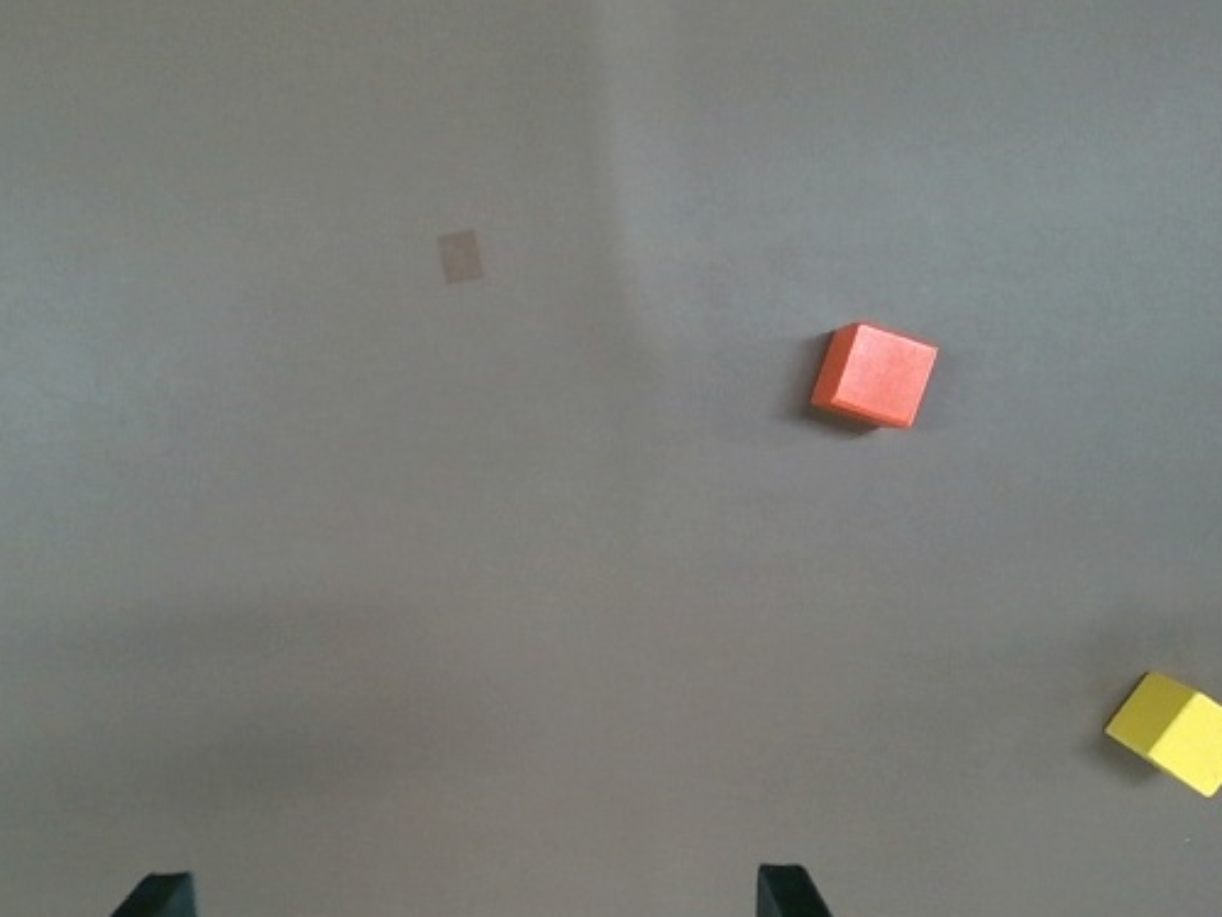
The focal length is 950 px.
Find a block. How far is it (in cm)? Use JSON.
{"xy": [1167, 725], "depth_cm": 56.6}
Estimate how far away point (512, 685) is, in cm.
61.0
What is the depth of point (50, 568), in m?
0.602
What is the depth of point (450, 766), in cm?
61.7
